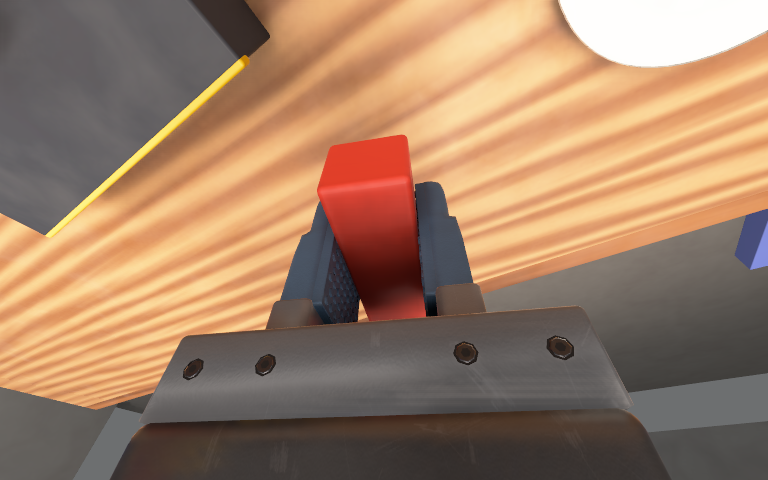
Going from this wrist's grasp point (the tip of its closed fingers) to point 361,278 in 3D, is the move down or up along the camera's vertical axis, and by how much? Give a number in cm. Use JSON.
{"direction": "down", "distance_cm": 2.2}

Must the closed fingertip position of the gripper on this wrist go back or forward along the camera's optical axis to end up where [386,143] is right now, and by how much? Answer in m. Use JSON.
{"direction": "back", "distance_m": 0.033}

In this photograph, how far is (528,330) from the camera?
6.1 cm

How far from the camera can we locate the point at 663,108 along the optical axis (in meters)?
0.21

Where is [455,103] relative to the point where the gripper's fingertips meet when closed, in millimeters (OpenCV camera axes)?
(51, -91, 83)

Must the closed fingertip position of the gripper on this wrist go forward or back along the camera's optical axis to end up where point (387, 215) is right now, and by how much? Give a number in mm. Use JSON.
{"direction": "back", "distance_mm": 39}

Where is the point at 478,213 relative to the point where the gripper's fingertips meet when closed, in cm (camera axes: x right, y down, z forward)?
(9.0, -1.8, 15.5)

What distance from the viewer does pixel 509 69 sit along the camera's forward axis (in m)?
0.20

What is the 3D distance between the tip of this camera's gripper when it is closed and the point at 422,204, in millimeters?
29

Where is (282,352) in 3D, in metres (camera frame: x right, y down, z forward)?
(-0.023, 0.025, 0.067)

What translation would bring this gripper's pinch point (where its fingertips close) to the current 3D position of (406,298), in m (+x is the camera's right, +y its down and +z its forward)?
(0.008, 0.032, -0.008)

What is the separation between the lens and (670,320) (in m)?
2.02

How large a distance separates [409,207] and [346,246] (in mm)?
27

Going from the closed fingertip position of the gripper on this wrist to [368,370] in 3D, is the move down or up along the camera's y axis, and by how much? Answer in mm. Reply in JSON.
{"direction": "down", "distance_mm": 34}

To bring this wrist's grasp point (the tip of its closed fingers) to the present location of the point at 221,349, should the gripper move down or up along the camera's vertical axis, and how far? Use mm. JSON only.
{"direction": "down", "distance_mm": 33}

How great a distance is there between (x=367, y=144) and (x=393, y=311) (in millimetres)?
71

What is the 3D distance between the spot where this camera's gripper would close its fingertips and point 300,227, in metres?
0.19

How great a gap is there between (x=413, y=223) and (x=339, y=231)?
0.95 inches

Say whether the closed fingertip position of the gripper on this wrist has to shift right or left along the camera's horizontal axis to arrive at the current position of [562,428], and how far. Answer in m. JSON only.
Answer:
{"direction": "right", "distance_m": 0.028}

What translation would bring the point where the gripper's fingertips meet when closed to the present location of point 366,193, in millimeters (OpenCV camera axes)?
(-6, -6, -45)
